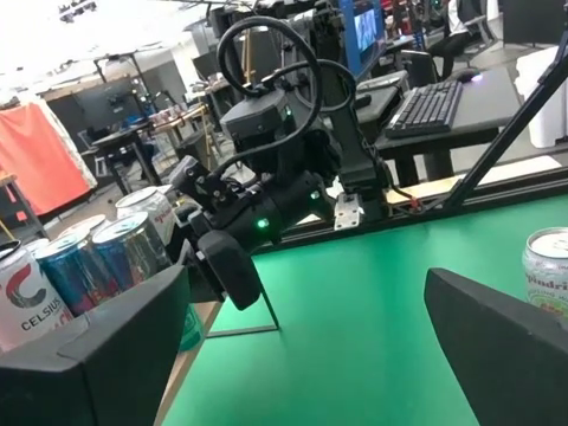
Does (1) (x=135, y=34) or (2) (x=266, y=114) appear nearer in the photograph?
(2) (x=266, y=114)

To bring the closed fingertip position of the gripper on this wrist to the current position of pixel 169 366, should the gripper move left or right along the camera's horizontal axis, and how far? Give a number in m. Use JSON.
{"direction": "left", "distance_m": 0.035}

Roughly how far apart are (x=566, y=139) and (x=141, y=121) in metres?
3.863

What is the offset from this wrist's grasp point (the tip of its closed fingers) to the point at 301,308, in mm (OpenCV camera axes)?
(20, 132, 504)

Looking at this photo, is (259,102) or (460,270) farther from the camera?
(460,270)

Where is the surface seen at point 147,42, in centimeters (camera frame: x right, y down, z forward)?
(-177.6, -222.1, 492.7)

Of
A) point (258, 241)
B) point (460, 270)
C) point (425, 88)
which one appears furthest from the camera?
point (425, 88)

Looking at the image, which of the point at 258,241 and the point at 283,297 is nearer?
the point at 258,241

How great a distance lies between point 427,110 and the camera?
41.85 inches

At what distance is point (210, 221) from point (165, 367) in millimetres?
266

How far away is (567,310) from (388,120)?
81.6cm

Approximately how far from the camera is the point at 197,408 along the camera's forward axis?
493 millimetres

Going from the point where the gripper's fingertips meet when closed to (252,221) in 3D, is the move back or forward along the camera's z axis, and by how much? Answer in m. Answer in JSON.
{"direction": "forward", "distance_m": 0.248}

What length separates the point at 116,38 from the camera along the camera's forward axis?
483.4cm

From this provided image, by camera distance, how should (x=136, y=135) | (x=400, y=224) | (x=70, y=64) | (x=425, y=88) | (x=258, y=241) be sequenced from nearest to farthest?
(x=258, y=241), (x=400, y=224), (x=425, y=88), (x=136, y=135), (x=70, y=64)

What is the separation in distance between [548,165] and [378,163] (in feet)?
1.105

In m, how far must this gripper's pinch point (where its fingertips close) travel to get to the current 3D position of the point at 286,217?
0.262

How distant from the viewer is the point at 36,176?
445.0cm

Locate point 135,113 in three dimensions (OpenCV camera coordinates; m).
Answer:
(-1.626, -1.094, 4.150)

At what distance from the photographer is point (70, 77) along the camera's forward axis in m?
4.812

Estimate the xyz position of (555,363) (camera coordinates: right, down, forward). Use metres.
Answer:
(0.046, 0.025, 0.065)

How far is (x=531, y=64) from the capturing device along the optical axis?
257.2cm

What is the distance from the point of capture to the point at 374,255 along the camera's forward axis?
68.3 cm

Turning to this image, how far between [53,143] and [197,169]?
5.180m

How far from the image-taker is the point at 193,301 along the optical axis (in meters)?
0.338

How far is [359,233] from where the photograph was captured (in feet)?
2.517

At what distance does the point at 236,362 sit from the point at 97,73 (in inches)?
206.52
